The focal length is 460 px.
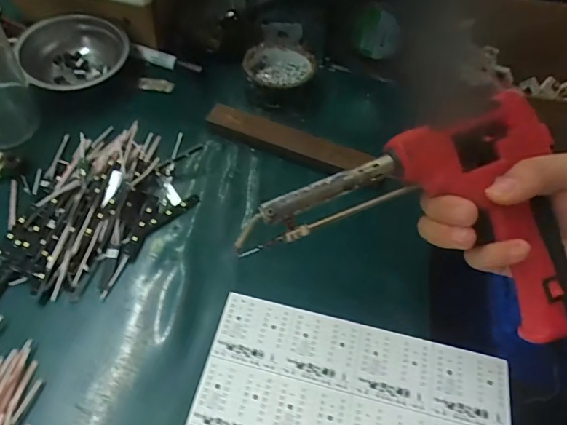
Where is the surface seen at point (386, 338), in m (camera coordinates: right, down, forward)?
(0.084, 0.102, 0.379)

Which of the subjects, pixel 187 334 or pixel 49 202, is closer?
pixel 187 334

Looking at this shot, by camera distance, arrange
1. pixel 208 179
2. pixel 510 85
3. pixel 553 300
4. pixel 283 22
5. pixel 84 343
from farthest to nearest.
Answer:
pixel 510 85, pixel 283 22, pixel 208 179, pixel 84 343, pixel 553 300

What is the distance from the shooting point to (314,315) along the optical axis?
1.268 feet

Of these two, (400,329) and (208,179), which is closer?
(400,329)

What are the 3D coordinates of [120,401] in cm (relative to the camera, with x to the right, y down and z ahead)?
(-12.3, 14.2, 33.7)

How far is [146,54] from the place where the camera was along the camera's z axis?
556 millimetres

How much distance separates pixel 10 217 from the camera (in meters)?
0.42

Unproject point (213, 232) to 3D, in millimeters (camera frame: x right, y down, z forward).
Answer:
(-67, 19, 433)

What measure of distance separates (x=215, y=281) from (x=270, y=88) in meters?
0.23

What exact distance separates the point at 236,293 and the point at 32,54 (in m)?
0.38

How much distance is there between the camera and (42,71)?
53.1 cm

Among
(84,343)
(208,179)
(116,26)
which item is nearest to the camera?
(84,343)

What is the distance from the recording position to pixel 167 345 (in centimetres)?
36.2

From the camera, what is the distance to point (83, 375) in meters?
0.35

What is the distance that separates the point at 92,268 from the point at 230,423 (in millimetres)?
178

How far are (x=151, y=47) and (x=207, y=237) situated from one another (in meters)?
0.28

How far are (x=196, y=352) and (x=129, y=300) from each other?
0.248 feet

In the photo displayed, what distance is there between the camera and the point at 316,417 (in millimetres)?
341

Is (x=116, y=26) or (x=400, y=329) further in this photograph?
(x=116, y=26)

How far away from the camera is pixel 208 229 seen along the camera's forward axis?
0.43 metres

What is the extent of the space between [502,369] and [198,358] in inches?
9.42

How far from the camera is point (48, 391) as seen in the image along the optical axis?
0.34m
